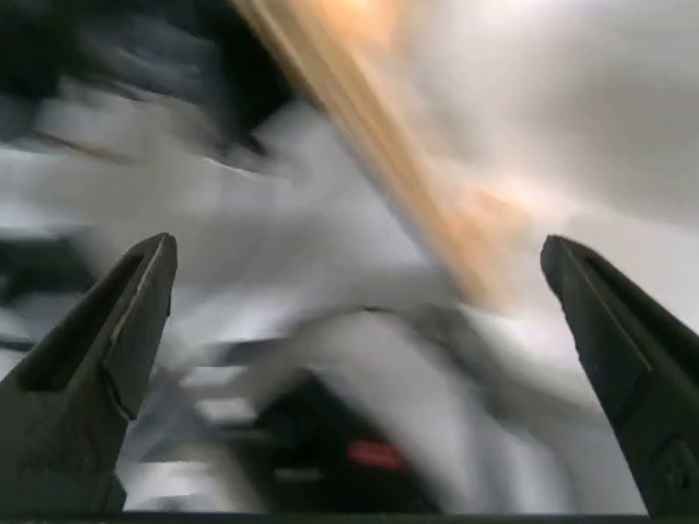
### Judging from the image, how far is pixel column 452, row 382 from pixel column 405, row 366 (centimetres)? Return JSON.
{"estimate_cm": 5.6}

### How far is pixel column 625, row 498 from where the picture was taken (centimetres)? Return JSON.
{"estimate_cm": 57.3}

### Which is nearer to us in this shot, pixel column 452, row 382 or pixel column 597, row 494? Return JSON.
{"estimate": "pixel column 452, row 382"}

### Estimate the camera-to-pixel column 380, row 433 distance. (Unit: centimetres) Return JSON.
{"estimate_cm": 52.8}

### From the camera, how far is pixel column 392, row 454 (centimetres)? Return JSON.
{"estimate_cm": 51.5}

